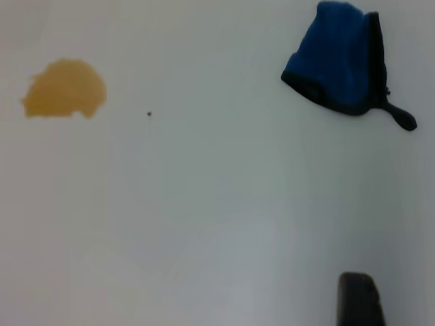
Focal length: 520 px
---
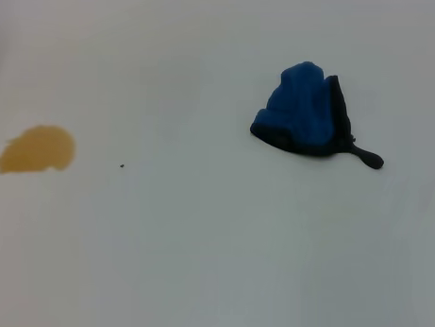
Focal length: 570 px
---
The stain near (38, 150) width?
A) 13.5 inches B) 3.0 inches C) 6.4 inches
B) 3.0 inches
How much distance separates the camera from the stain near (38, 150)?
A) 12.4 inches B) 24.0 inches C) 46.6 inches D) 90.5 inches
B) 24.0 inches
